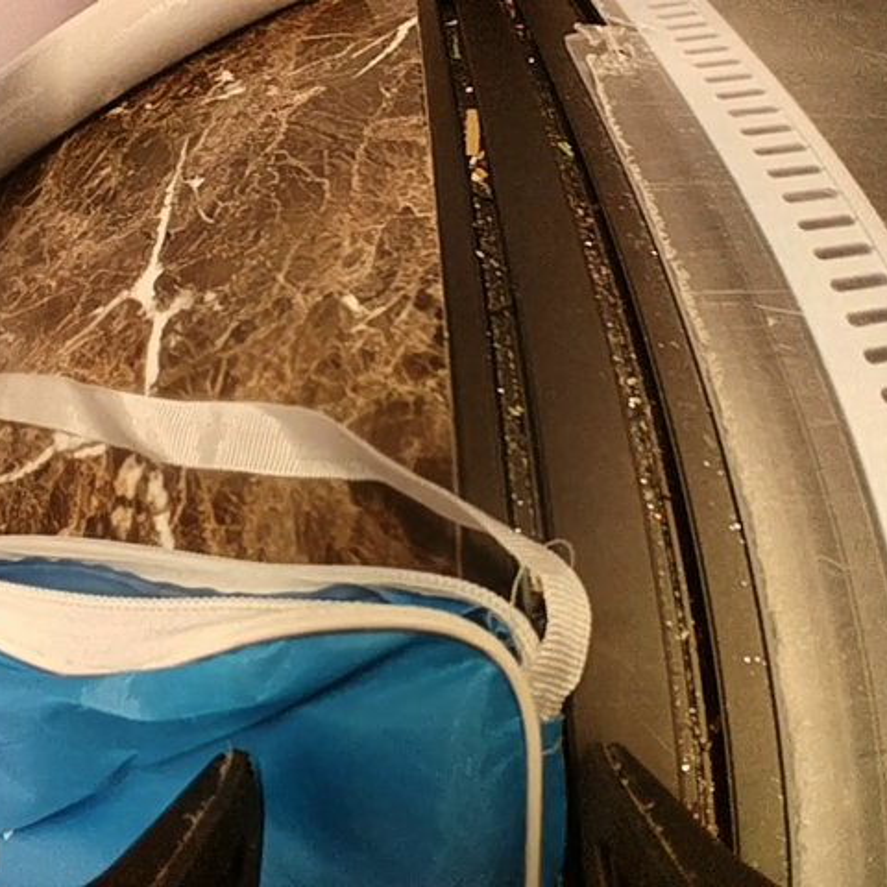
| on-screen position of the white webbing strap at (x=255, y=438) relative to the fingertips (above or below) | above |
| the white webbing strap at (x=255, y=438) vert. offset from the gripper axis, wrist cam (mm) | 21 up |
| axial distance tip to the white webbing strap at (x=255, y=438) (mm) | 89 |
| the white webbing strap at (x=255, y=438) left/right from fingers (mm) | 43 to the left |
